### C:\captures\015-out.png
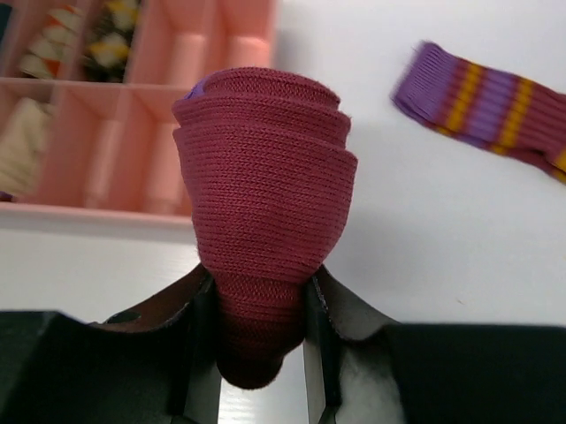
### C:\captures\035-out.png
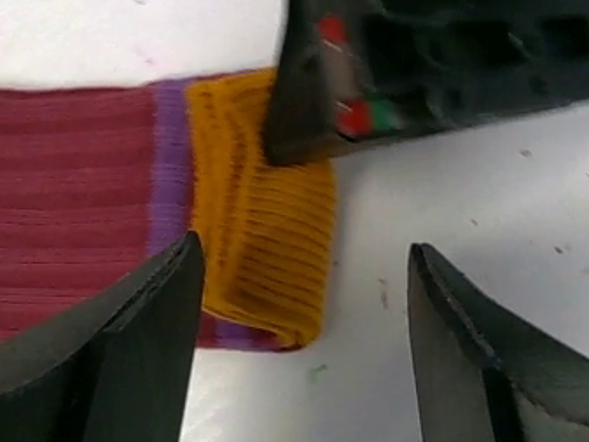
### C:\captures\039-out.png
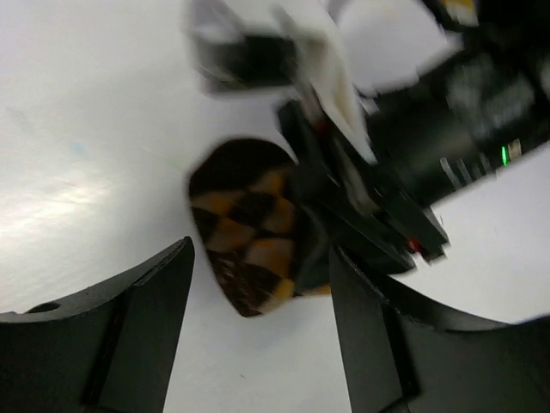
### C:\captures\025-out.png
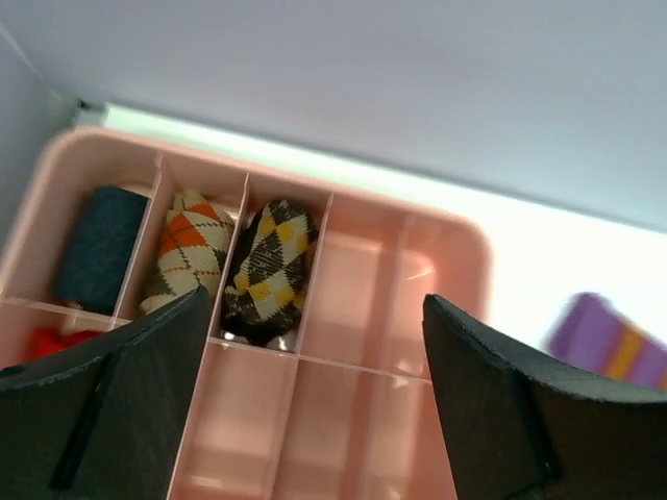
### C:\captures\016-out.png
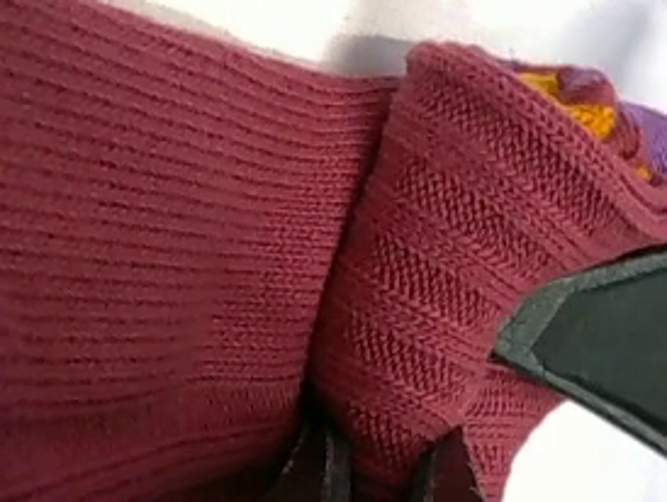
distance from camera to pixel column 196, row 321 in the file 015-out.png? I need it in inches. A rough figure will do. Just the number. 3
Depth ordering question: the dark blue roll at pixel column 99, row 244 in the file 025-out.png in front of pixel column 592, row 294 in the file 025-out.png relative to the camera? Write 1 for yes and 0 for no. 1
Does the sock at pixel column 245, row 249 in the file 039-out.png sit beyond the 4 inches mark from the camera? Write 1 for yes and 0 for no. 1
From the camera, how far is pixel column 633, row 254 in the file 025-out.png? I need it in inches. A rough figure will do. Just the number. 17
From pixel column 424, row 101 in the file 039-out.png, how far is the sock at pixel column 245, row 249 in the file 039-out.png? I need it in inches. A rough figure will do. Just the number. 5
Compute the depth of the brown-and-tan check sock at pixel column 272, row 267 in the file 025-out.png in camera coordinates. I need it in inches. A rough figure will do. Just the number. 11
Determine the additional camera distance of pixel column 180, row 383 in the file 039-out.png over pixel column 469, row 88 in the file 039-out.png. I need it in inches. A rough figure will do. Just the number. 4
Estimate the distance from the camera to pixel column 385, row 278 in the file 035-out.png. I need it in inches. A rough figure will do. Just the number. 8
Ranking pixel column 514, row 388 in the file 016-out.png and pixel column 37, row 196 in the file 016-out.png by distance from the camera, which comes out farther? pixel column 514, row 388 in the file 016-out.png
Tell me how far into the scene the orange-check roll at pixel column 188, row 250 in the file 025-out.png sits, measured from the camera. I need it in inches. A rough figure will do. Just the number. 11
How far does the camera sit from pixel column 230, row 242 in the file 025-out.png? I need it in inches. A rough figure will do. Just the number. 12
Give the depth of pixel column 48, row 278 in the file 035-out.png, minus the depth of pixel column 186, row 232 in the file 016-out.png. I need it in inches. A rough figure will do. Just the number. 3
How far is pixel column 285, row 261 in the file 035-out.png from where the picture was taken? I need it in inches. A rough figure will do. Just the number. 8
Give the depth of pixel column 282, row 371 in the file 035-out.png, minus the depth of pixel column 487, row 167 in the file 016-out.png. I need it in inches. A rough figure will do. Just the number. 3
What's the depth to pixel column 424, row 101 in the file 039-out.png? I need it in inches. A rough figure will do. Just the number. 5
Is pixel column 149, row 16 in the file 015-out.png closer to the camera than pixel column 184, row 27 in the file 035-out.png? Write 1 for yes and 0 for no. 0
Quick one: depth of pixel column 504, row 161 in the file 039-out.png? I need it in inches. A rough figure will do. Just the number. 5
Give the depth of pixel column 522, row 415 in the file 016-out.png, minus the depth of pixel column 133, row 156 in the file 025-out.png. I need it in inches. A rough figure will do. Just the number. -5
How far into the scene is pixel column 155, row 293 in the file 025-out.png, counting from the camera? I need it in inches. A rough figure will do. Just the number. 11
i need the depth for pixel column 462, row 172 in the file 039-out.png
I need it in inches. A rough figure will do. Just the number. 5
